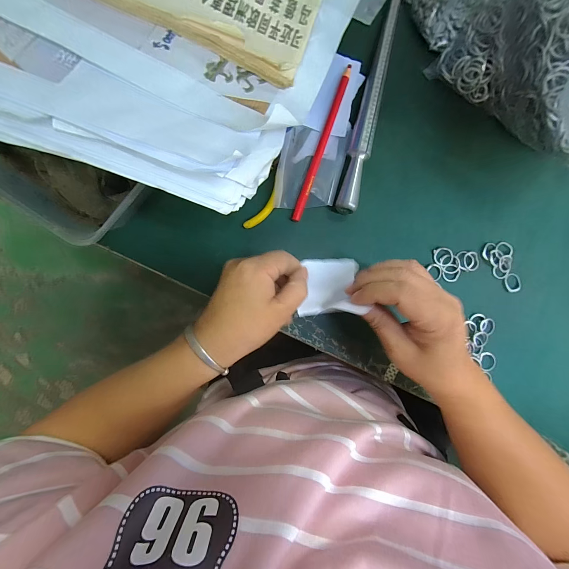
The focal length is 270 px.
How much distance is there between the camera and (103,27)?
0.533 ft

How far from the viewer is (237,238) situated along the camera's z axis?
272mm

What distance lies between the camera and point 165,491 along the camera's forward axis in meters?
0.148

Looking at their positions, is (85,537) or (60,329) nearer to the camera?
(85,537)

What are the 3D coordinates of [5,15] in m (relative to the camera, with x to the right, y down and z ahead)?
(-0.159, -0.153, 0.152)

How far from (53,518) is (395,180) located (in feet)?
1.199

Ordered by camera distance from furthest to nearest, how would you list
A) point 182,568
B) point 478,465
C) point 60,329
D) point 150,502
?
point 60,329, point 478,465, point 150,502, point 182,568

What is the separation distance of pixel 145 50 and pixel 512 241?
0.403m

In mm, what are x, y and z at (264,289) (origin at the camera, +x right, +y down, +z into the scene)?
(-16, 4, 208)

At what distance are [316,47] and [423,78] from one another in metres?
0.181

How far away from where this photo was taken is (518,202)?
0.322 metres

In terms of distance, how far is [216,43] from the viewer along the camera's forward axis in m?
0.172

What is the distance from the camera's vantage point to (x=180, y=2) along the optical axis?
16.8 centimetres

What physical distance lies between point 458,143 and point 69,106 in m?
0.358

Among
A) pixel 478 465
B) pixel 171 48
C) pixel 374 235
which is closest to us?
pixel 171 48

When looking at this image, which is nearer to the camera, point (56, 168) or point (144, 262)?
point (56, 168)

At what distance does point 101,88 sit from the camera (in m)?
0.155

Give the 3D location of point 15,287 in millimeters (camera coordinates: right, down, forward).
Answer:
(-911, 9, 908)

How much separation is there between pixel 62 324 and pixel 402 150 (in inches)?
46.29

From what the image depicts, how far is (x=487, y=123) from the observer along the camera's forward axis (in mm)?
309

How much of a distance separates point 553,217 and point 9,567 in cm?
52.9

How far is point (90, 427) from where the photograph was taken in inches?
8.19

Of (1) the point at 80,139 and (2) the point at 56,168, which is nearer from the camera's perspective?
(1) the point at 80,139
